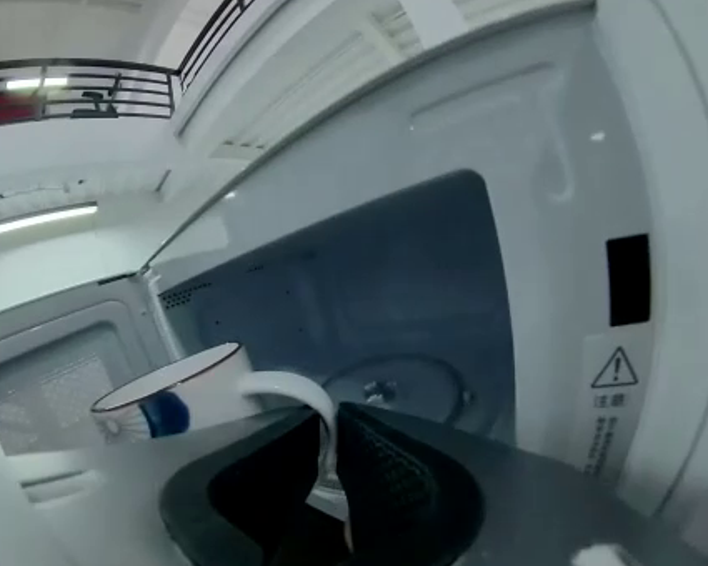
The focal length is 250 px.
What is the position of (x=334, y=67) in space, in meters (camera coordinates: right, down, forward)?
(-0.144, -1.902, 1.831)

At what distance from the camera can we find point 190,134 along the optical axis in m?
1.901

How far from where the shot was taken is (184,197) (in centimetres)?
318.6

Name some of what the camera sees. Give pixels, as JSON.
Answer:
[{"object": "round turntable", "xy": [385, 388]}, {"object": "warning label", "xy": [613, 412]}]

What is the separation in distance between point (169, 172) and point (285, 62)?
6.972 feet

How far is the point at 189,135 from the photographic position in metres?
1.917

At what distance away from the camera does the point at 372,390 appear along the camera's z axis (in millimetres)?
257

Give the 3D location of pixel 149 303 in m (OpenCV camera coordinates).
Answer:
(-0.192, 0.019, 0.194)

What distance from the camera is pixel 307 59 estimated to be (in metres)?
1.378

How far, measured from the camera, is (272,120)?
2388mm

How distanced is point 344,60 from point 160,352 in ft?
8.333

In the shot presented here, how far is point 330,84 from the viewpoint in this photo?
206.1 centimetres

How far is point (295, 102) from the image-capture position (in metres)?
2.204
